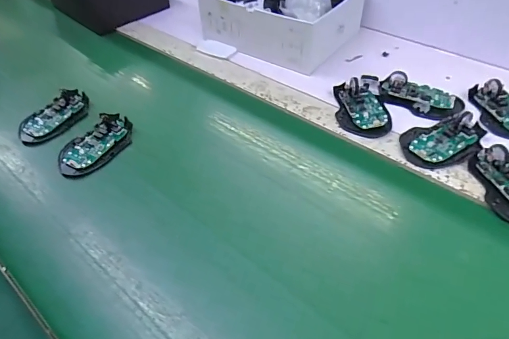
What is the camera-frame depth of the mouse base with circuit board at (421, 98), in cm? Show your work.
Opposite edges: (380, 81), (454, 114)
Actual size across the line of sight ~ 11.8 cm
Size in the image = sqrt((454 - 380)**2 + (114 - 81)**2) = 81 px
Focal length ~ 370 px
Depth = focal length * actual size / size in the image = 370 * 11.8 / 81 = 53.9 cm
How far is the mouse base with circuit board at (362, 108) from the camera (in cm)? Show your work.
Opposite edges: (363, 80), (363, 137)
Actual size across the line of sight ~ 8.2 cm
Size in the image = 137 - 80 = 57 px
Depth = focal length * actual size / size in the image = 370 * 8.2 / 57 = 53.2 cm
